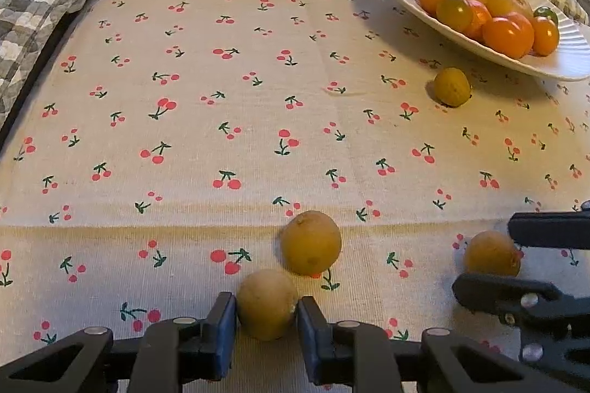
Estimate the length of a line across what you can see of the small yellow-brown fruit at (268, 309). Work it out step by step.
Real span: about 2.7 cm
Endpoints: (263, 269), (273, 339)
Span in the image = sqrt((273 - 263)^2 + (339 - 269)^2) = 71 px
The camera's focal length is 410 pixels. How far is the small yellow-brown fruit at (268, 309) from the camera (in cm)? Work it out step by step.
Distance = focal length * real span / span in the image = 410 * 2.7 / 71 = 15.6 cm
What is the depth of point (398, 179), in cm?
21.3
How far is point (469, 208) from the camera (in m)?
0.205
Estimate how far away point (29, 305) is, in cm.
16.1
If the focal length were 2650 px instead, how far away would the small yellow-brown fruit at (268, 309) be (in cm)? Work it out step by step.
Distance = focal length * real span / span in the image = 2650 * 2.7 / 71 = 100.8 cm
